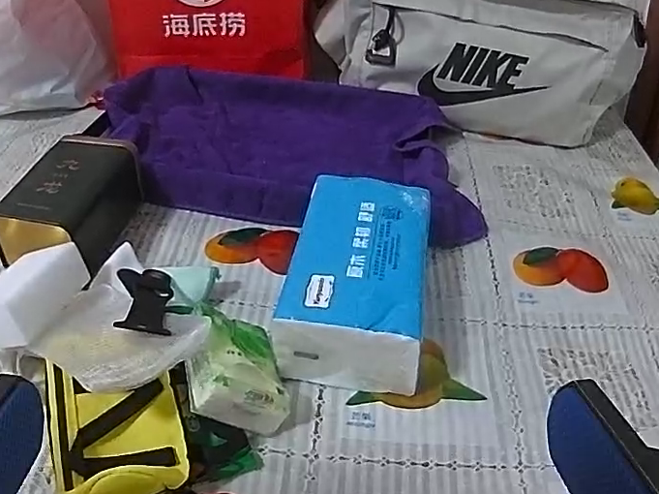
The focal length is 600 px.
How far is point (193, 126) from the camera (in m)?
0.628
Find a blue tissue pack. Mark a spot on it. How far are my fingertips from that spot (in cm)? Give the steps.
Where the fingertips would meet: pixel (301, 374), depth ≈ 12.9 cm
Blue tissue pack: pixel (350, 300), depth ≈ 34.5 cm
Ahead = object depth − fingertip depth = 34.5 − 12.9 = 21.6 cm
Right of the fingertips ≈ 3.1 cm
Down from the fingertips ≈ 1.7 cm
Straight-line distance = √(ahead² + right² + down²) = √(21.6² + 3.1² + 1.7²) = 21.9 cm
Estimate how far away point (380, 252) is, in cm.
38.0
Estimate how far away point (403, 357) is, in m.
0.339
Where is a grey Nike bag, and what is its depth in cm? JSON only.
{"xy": [523, 50], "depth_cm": 58.0}
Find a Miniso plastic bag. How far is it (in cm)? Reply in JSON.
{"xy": [1, 38], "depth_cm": 57.3}
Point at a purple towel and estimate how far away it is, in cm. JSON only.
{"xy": [243, 147], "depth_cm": 59.6}
